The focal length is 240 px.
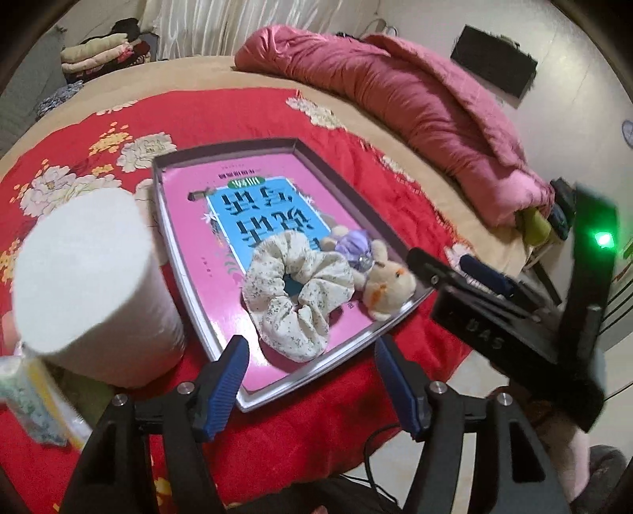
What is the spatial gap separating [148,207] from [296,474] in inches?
12.07

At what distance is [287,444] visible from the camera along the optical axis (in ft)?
0.486

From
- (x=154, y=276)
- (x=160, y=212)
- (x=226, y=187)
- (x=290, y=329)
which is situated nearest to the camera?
(x=154, y=276)

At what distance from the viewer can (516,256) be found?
463 mm

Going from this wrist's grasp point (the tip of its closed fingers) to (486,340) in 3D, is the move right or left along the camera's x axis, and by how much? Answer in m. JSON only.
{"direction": "right", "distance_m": 0.084}

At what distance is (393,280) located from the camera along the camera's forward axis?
21.5cm

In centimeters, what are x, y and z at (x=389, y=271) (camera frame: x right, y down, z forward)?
(6.9, -0.4, 21.7)

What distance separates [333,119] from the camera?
1.727ft

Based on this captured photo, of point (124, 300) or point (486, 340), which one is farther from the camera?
point (486, 340)

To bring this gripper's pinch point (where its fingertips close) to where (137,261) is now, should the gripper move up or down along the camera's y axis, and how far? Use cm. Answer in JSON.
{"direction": "up", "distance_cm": 4.1}

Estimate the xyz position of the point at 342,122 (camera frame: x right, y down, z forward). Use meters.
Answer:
(0.075, -0.407, 0.548)

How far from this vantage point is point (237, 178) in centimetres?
28.9

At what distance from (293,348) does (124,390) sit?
0.469 ft

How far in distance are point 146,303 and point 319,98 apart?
2.715ft

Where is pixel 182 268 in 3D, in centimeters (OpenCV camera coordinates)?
(-12.2, -0.7, 20.3)

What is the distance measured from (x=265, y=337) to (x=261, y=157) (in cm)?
27.6

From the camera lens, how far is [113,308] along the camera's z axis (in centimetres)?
6.9

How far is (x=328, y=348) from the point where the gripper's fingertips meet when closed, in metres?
0.072

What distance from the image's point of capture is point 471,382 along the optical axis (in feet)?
2.534

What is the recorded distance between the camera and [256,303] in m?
0.192

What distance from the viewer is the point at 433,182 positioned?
479 millimetres

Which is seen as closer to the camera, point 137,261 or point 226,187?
point 137,261

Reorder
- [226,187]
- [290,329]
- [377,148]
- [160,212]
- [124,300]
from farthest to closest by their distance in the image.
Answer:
[377,148] > [226,187] > [160,212] > [290,329] > [124,300]

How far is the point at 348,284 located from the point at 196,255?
0.143 meters

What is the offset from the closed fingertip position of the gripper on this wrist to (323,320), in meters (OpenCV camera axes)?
(0.007, -0.001, 0.057)

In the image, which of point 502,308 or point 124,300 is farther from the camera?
point 502,308

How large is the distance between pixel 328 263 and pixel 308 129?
384mm
